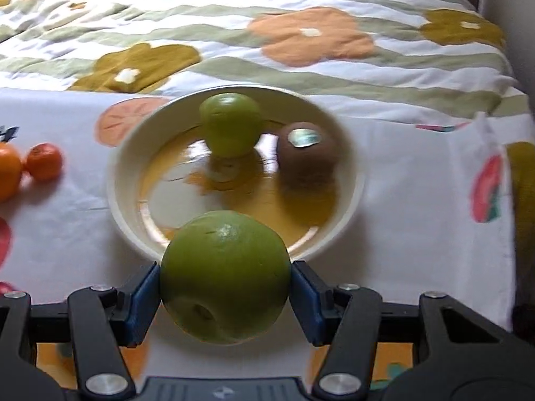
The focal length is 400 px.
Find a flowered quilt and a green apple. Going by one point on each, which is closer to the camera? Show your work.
Flowered quilt: pixel (389, 41), depth ~ 80.7 cm
Green apple: pixel (223, 267), depth ~ 12.0 cm
Compare the depths: 12.0 < 80.7
Closer: green apple
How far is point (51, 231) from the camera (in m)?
0.32
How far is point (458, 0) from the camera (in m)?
0.96
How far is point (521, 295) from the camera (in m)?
0.54
